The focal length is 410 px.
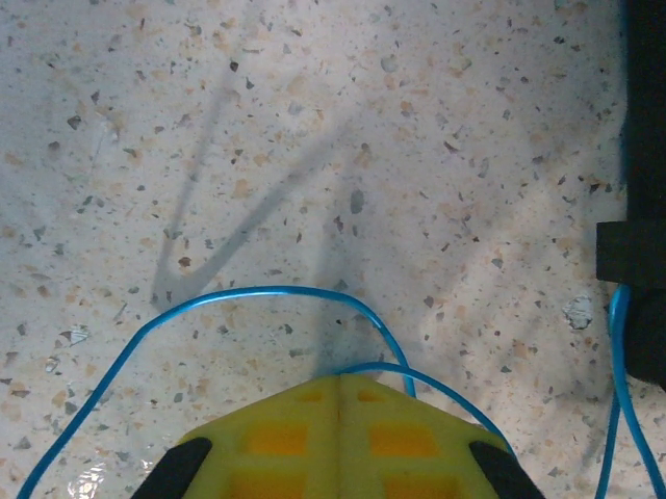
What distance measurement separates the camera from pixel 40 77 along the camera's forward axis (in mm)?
86

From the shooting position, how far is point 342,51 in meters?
0.094

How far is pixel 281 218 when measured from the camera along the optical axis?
0.304 feet

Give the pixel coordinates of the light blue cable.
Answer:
[260,293]

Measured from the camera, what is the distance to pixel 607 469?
0.338 feet

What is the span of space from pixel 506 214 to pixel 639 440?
0.221 feet

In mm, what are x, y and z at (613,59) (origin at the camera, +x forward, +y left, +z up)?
(103, -72, 48)

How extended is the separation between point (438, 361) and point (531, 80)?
7.3 cm

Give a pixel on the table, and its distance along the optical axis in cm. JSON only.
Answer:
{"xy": [312, 125], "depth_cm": 9.3}

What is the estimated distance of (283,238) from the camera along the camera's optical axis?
0.093 meters

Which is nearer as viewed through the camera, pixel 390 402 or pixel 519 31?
pixel 390 402

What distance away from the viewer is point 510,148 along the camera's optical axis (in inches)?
3.91

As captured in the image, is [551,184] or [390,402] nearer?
[390,402]

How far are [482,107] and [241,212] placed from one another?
0.063 metres

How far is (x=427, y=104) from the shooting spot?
97 millimetres

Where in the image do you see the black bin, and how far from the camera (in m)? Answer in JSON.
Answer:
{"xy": [640, 156], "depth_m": 0.100}

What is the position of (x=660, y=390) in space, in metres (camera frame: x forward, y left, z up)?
(0.105, -0.086, -0.037)

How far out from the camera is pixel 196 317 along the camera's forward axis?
0.296 feet
